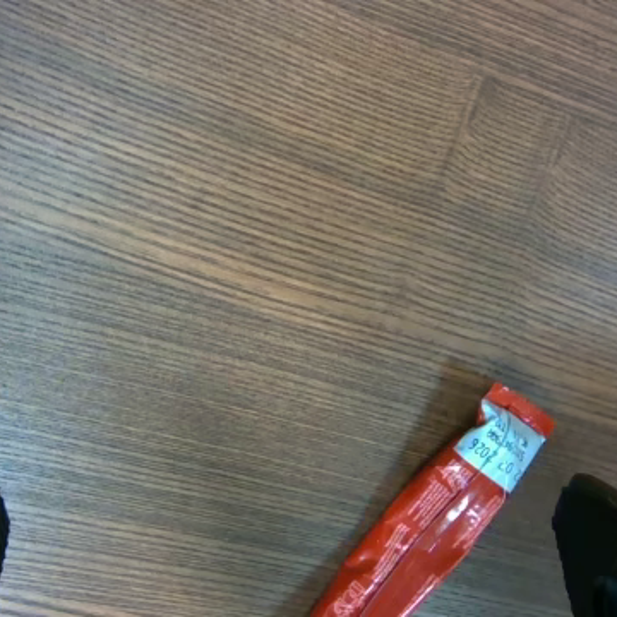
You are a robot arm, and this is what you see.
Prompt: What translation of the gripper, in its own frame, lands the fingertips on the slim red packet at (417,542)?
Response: 0.048 metres to the right; 0.090 metres down; 0.071 metres forward

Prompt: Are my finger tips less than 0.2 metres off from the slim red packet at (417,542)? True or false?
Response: True

